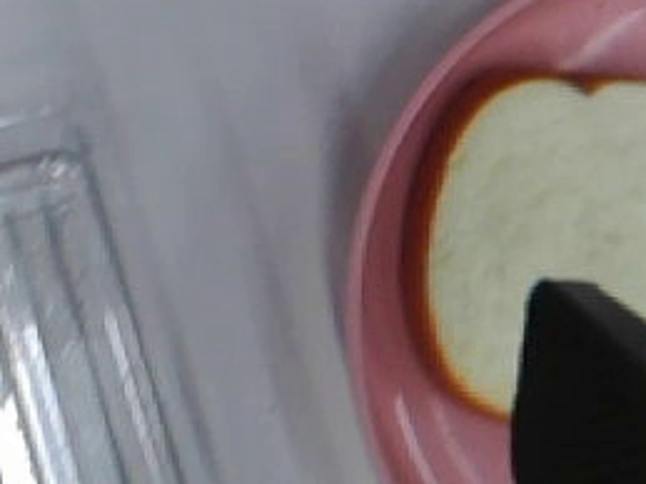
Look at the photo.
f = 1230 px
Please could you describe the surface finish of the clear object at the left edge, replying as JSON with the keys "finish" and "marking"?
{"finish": "shiny and transparent", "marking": "long ridge-like lines with bright reflections"}
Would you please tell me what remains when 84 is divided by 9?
The remainder is 3 when 84 is divided by 9.
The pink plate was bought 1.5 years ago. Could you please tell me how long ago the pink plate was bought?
The pink plate was bought 1.5 years ago.
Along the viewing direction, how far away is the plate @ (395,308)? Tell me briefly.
From where the picture was taken, the plate @ (395,308) is about 0.343 meters away.
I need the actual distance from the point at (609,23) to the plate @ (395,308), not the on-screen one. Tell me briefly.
From the point at (609,23) to the plate @ (395,308) it is 0.099 meters.
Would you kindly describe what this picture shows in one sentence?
A close-up view shows a slice of bread with a brown crust on a pink plate, with a clear, shiny plastic-looking object on the left, a pale grey surface between them, and a dark gripper part at the lower right.
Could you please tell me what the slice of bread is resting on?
The slice of bread is resting on a pink plate.
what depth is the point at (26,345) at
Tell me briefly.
The point at (26,345) sits 0.339 meters from the camera.
